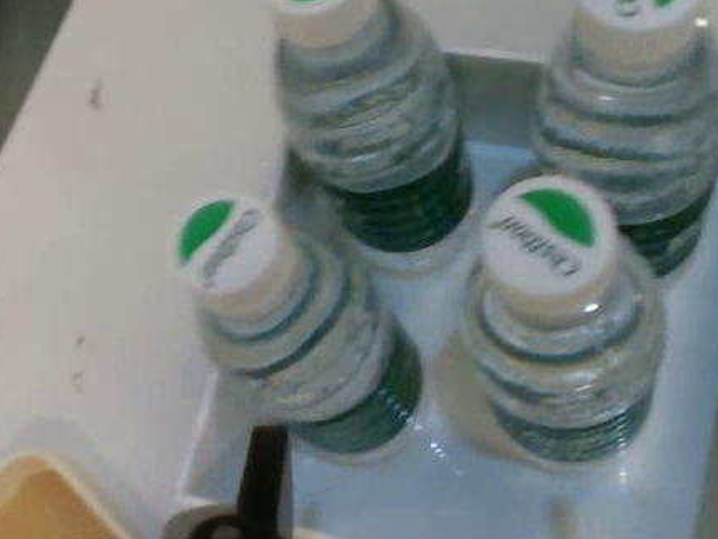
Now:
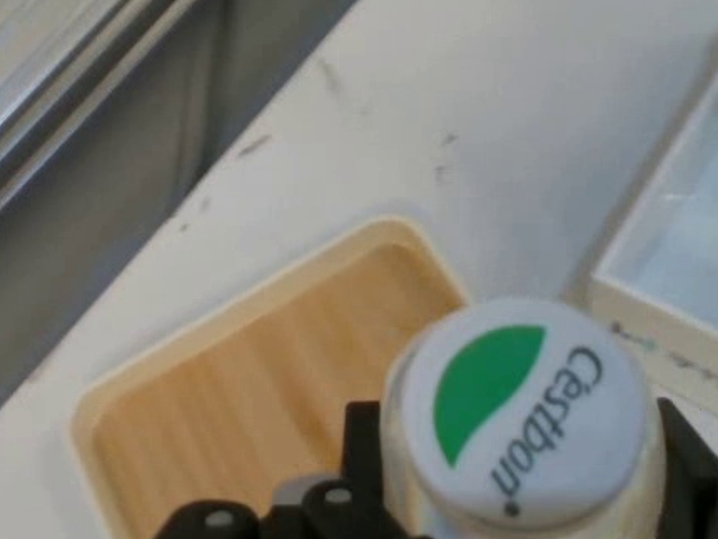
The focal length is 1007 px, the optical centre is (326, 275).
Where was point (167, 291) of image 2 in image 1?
out of view
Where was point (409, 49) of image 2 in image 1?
[24, 257]
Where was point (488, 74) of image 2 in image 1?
[101, 264]
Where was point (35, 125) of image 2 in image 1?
out of view
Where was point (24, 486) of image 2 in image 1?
out of view
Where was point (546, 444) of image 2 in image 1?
out of view
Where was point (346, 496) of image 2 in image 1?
on the gripper
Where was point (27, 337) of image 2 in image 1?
out of view
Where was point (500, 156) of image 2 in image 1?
[127, 346]
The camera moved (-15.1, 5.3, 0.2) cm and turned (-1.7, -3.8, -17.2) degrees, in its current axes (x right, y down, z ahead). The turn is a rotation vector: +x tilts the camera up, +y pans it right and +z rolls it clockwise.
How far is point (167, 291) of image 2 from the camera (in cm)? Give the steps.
Match in image 1: out of view, so can't triangulate
Estimated depth ≈ 50.2 cm
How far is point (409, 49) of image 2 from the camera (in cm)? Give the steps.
Match in image 1: (24, 257)
Lens distortion: small
Without the rotation = (24, 257) rotated by (1.7, 3.8, 17.2) degrees = (117, 151)
Disparity in x = 117 − 409 = -292 px
Pixels from centre = 117 − 326 = -209 px
Depth = (focal length × move right − pixels from centre × move ahead) / disparity = (1007 × (-15.1) − (-209) × 0.2) / (-292) = (-15205.7 − (-41.8)) / (-292) = -15163.9 / (-292) = 51.9 cm
